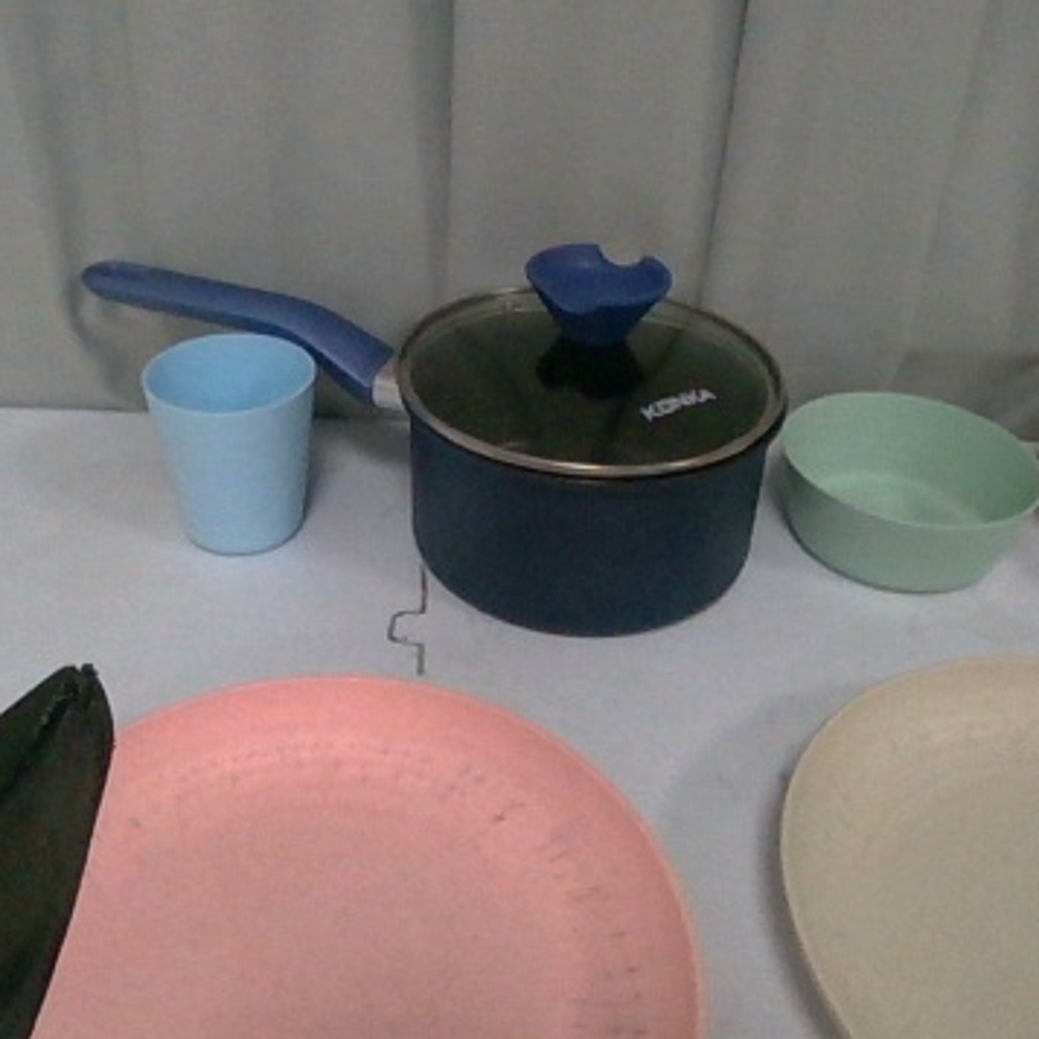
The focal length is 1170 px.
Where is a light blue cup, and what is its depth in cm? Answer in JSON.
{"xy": [251, 423], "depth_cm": 50.1}
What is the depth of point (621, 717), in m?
0.464
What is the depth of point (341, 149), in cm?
54.1
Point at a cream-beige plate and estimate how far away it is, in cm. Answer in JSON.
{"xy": [909, 763], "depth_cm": 42.6}
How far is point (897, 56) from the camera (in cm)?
50.6
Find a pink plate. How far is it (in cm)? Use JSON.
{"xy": [368, 894], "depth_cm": 38.4}
